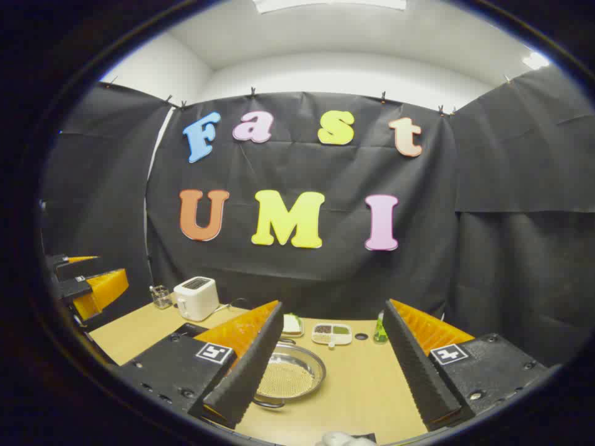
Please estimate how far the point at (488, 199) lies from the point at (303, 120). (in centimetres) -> It's about 107.7cm.
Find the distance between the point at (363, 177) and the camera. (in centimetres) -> Maybe 94.6cm.
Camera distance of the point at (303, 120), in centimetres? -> The depth is 100.0cm.
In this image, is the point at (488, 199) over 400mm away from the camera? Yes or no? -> yes
